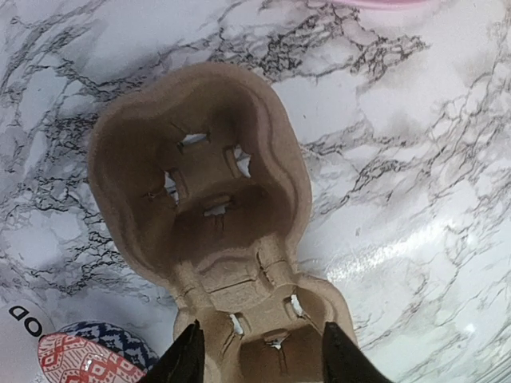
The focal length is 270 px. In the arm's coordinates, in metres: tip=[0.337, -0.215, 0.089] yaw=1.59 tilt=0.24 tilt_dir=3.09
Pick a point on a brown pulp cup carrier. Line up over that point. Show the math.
Brown pulp cup carrier: at (226, 265)
Spot straight below the gripper: (261, 289)
Offset right in the picture ≈ -0.018 m
Offset up in the picture ≈ 0.013 m
Picture right, in the arm's axes = (cos(yaw), sin(yaw)) = (cos(1.59), sin(1.59)) = (-0.019, 1.000)
Picture up, in the arm's axes = (-sin(yaw), cos(yaw)) = (-1.000, -0.019)
Move = offset right × picture right + offset up × picture up = -0.018 × (-0.019, 1.000) + 0.013 × (-1.000, -0.019) = (-0.013, -0.018) m
Goal = tip + move = (0.337, -0.215) + (-0.013, -0.018) = (0.324, -0.233) m
Distance to move = √((-0.013)² + (-0.018)²) = 0.022 m
Already lined up (within 0.02 m)? 0.022 ≥ 0.02, so no
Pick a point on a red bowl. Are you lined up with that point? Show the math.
Red bowl: at (69, 358)
Spot straight below the gripper: (261, 289)
Offset right in the picture ≈ -0.167 m
Offset up in the picture ≈ -0.093 m
Picture right, in the arm's axes = (cos(yaw), sin(yaw)) = (cos(1.59), sin(1.59)) = (-0.019, 1.000)
Picture up, in the arm's axes = (-sin(yaw), cos(yaw)) = (-1.000, -0.019)
Move = offset right × picture right + offset up × picture up = -0.167 × (-0.019, 1.000) + (-0.093) × (-1.000, -0.019) = (0.096, -0.165) m
Goal = tip + move = (0.337, -0.215) + (0.096, -0.165) = (0.433, -0.380) m
Distance to move = √(0.096² + (-0.165)²) = 0.191 m
Lined up (within 0.02 m)? 0.191 ≥ 0.02, so no
